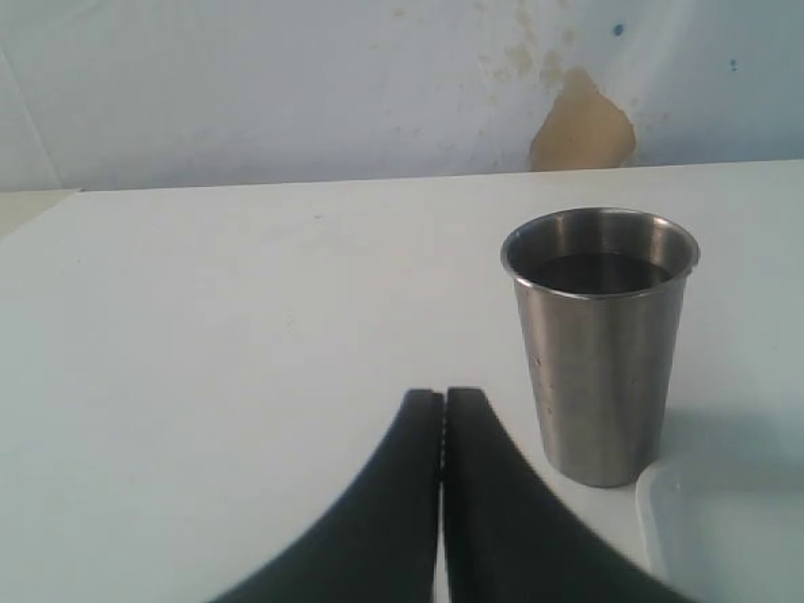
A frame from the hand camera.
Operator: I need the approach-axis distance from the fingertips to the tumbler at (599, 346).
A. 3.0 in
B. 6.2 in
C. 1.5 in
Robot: B.
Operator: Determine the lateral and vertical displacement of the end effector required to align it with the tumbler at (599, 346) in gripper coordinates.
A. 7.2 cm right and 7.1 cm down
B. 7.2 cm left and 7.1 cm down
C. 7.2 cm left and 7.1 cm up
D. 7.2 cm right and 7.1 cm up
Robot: A.
